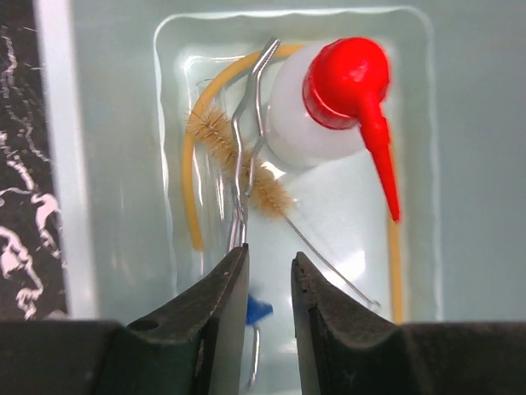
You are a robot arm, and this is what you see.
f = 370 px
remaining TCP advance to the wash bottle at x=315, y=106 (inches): 1.9
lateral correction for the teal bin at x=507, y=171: right
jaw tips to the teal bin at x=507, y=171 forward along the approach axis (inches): 2.0
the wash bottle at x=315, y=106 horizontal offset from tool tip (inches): right by 0.8
